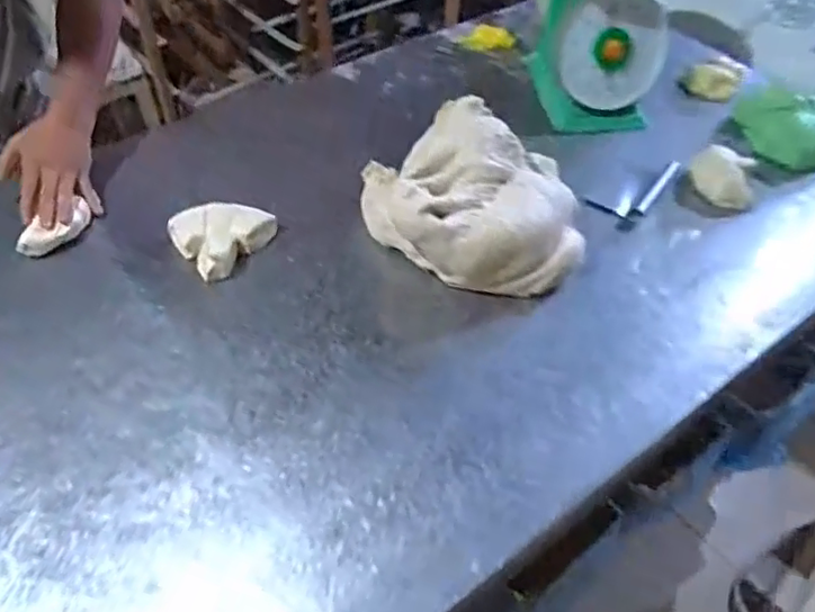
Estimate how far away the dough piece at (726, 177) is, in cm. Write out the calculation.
Edge pixels: (688, 164), (756, 164)
Real size: about 10.8 cm
Size in the image = 756 - 688 = 68 px
Focal length: about 650 px
Depth = focal length * real size / size in the image = 650 * 10.8 / 68 = 103.2 cm
